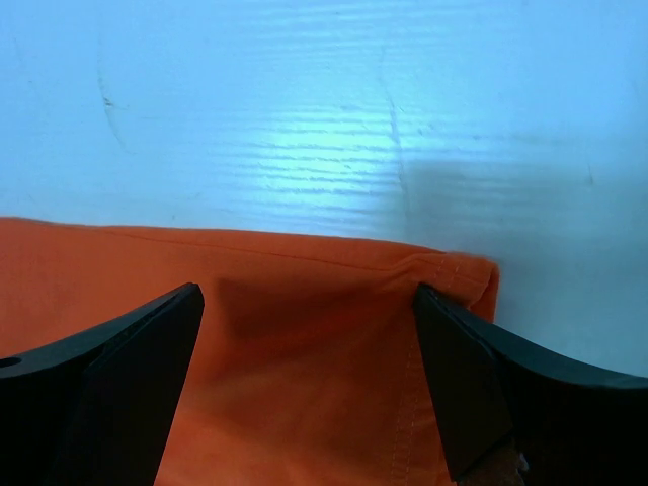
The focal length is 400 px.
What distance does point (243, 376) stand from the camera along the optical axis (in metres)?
0.157

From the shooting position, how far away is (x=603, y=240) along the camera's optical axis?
13.4cm

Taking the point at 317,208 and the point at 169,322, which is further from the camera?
the point at 317,208

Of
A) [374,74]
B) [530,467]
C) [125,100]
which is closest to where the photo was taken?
[530,467]

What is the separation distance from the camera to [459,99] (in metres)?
0.138

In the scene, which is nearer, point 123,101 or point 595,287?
point 595,287

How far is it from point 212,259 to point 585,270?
136 millimetres

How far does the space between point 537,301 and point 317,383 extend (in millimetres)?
86

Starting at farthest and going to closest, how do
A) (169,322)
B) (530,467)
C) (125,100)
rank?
(125,100) → (169,322) → (530,467)

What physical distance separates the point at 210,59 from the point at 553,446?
0.534 ft

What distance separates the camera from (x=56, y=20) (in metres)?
0.167

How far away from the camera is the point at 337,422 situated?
15.0cm

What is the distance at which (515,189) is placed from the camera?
13.8 centimetres

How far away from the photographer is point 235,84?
154 millimetres

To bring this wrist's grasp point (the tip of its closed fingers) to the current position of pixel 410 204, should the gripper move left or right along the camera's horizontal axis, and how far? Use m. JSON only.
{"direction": "right", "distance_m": 0.038}

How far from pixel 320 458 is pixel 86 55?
0.627ft

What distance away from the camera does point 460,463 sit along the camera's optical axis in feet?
0.331

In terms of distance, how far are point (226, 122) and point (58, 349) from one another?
10.5 cm

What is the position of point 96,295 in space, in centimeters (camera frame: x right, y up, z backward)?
(-9.8, -2.0, -17.0)

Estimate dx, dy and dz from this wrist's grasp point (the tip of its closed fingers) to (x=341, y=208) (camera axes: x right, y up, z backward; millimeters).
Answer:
(13, 32, -2)

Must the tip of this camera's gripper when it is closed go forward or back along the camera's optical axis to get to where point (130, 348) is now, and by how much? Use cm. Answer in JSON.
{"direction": "back", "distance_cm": 5.5}

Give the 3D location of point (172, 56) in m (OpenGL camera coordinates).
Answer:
(-0.061, 0.078, -0.158)

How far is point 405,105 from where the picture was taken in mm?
142

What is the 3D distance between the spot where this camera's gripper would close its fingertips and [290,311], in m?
0.009

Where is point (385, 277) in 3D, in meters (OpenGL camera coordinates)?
(0.021, -0.010, -0.138)

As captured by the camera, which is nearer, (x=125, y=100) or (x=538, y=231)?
(x=538, y=231)
